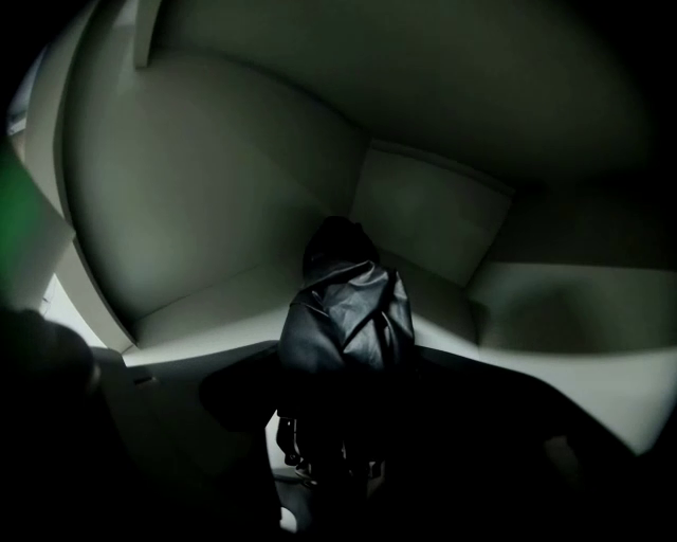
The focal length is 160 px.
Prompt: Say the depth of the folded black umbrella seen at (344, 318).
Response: 9 cm

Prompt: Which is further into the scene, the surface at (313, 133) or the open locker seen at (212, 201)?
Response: The surface at (313, 133)

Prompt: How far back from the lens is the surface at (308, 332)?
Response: 9 cm

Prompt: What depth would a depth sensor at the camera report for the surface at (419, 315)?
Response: 19 cm

